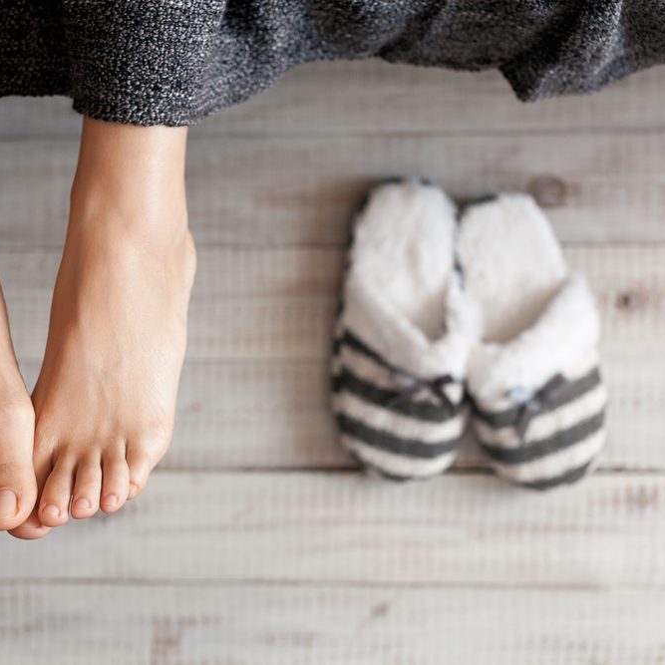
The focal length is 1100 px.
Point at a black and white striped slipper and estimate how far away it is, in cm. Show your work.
Location: (401, 336)
Edges: (398, 477), (404, 183)
Size in pixels = √((404 − 398)² + (477 − 183)²) = 294 px
True size ≈ 23.6 cm
Distance = focal length × true size / size in pixels = 1100 × 23.6 / 294 = 88.3 cm
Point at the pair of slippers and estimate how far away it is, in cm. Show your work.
Location: (467, 342)
Edges: (380, 186), (547, 486)
Size in pixels = √((547 − 380)² + (486 − 186)²) = 343 px
True size ≈ 27.5 cm
Distance = focal length × true size / size in pixels = 1100 × 27.5 / 343 = 88.2 cm
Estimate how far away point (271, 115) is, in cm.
89.5
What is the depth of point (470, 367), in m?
0.88
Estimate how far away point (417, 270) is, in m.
0.89
